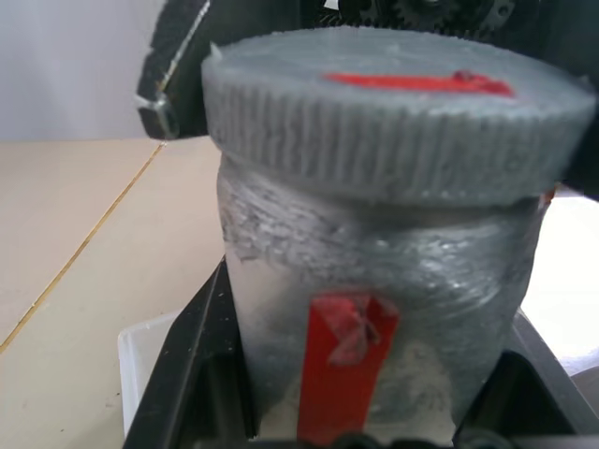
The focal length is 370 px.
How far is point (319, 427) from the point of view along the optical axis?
2.37 inches

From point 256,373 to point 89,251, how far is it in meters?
0.35

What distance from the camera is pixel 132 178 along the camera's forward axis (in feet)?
1.57

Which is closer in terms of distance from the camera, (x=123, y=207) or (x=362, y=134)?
(x=362, y=134)

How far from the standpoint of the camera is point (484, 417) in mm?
64

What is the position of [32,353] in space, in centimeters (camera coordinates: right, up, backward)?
(-19.1, -9.1, -25.9)

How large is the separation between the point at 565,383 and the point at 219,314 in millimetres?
58

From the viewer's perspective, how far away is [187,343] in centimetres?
6.1

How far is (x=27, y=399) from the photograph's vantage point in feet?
0.75

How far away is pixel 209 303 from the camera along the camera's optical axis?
0.223ft

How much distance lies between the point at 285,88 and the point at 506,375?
0.06 metres

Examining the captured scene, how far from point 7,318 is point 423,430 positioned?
342 mm

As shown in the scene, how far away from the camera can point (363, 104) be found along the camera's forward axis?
46 mm

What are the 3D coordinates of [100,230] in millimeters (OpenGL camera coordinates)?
(-209, -5, -384)

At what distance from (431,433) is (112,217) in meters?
0.41

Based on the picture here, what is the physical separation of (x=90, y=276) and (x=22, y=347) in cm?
7.6

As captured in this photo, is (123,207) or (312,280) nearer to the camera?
(312,280)

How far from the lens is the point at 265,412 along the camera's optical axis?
0.07m

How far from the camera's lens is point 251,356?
0.06m

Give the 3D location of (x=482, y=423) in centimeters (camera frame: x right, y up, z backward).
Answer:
(3.2, -3.5, -6.4)

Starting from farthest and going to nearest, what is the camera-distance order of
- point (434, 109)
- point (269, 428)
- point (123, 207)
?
point (123, 207)
point (269, 428)
point (434, 109)

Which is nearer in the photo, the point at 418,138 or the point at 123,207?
the point at 418,138

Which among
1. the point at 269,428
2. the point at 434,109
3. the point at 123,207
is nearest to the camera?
the point at 434,109
